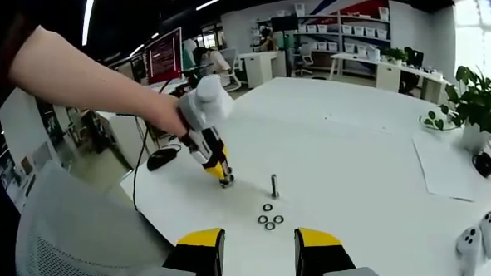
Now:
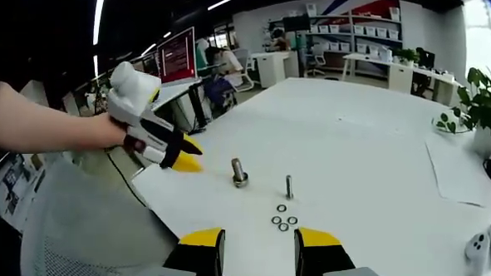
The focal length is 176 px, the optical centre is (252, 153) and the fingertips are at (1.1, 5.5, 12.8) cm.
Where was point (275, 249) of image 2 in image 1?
[264, 248]
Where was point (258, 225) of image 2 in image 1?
[244, 224]
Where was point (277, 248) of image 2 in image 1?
[266, 247]
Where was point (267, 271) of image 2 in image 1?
[257, 270]
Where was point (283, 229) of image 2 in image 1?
[270, 228]
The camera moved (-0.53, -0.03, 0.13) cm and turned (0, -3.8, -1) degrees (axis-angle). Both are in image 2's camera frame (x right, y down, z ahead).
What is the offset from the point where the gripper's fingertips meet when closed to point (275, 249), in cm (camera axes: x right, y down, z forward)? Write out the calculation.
Same point in image 1: (264, 248)
Lens distortion: too large to triangulate
Depth by eye ≈ 25.5 cm
Right of the camera ≈ 3.7 cm
Down from the camera ≈ 15.8 cm
Offset = (right, down, depth) − fingertips = (3.7, 15.8, 25.5) − (1.1, 5.5, 12.8) = (2.6, 10.3, 12.7) cm
Would closing now pinch that exact spot? no
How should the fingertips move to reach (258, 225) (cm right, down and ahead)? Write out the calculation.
Same point in image 1: (244, 224)
Lens distortion: small
Corrected for the turn = (244, 224) rotated by (0, 3.8, 1) degrees = (254, 224)
Disparity in x = 254 − 258 = -4 px, too small to triangulate
Depth by eye ≈ 30.1 cm
Right of the camera ≈ 1.1 cm
Down from the camera ≈ 13.2 cm
Offset = (right, down, depth) − fingertips = (1.1, 13.2, 30.1) − (1.1, 5.5, 12.8) = (0.0, 7.7, 17.3) cm
Would closing now pinch that exact spot? no
